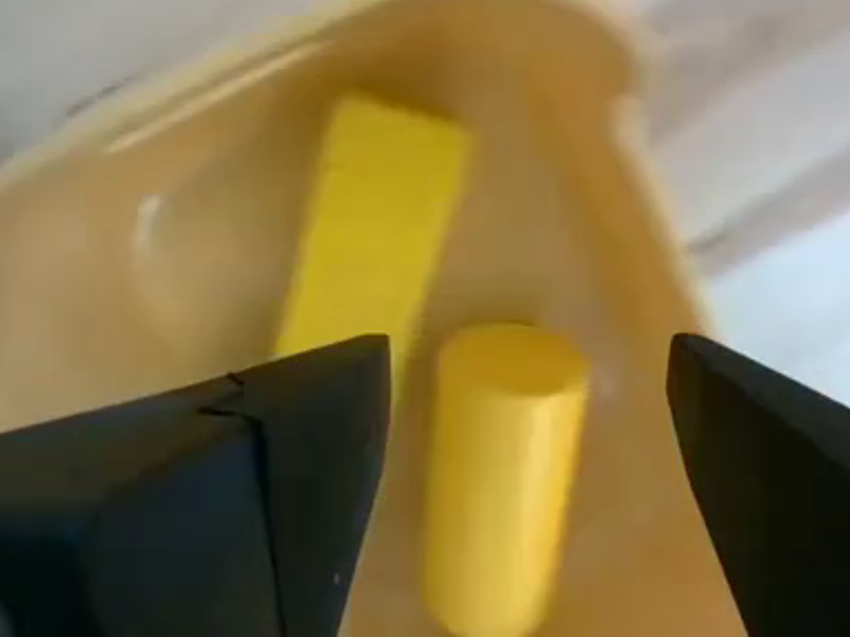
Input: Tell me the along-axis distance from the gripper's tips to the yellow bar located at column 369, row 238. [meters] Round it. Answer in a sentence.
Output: The approach-axis offset between the TCP and the yellow bar located at column 369, row 238 is 0.03 m.
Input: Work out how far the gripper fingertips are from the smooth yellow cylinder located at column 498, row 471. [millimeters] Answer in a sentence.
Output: From the end effector fingertips to the smooth yellow cylinder located at column 498, row 471 it is 40 mm.
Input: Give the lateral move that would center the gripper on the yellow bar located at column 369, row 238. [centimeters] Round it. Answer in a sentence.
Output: Measured left/right from the fingertips, the yellow bar located at column 369, row 238 sits 3 cm left.
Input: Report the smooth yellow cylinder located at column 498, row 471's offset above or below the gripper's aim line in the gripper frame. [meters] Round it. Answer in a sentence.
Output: The gripper's vertical error to the smooth yellow cylinder located at column 498, row 471, expressed in its own frame, is 0.03 m down.
